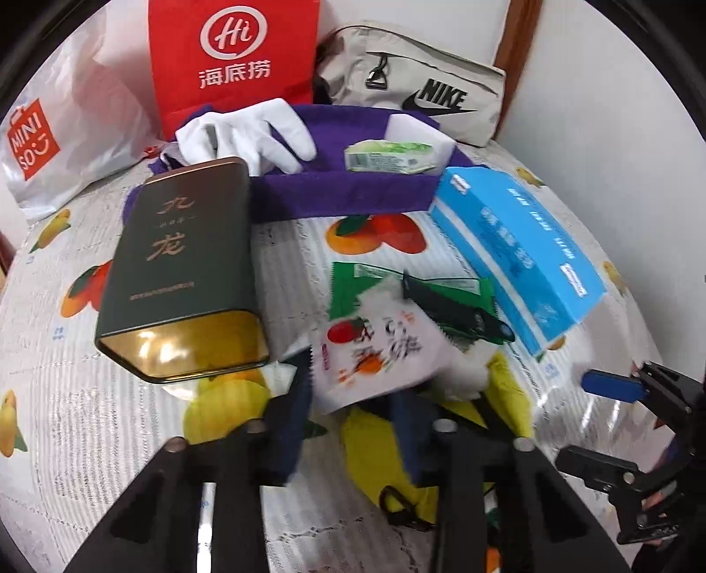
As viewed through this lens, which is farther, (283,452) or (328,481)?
(328,481)

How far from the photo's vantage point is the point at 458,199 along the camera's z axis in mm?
193

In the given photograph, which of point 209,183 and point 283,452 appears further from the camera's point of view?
point 209,183

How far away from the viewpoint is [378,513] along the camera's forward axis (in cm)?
10.6

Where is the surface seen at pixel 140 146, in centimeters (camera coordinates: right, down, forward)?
(-28.3, -21.9, 23.8)

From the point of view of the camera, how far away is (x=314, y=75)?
0.964 ft

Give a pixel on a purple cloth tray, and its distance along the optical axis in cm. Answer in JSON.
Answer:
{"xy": [349, 189], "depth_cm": 19.9}

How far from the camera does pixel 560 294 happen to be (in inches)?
5.21

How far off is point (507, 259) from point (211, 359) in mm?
195

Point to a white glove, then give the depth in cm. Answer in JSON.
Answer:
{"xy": [247, 132], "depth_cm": 18.4}

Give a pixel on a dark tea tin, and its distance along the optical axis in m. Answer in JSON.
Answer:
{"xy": [185, 269], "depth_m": 0.095}

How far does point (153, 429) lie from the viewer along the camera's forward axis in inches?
4.33

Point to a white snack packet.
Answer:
(375, 347)

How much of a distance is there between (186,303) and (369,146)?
210 millimetres

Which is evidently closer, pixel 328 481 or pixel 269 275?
pixel 328 481

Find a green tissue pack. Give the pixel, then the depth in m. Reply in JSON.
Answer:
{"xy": [388, 156], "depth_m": 0.204}

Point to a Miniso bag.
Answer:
(52,132)

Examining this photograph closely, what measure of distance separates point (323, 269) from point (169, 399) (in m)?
0.131

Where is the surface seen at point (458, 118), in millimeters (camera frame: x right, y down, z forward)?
(183, -312, 344)

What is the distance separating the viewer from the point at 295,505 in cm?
10.4

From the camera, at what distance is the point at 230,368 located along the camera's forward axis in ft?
0.446

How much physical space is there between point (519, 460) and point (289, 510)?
0.347 ft

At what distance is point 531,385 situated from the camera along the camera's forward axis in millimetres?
154
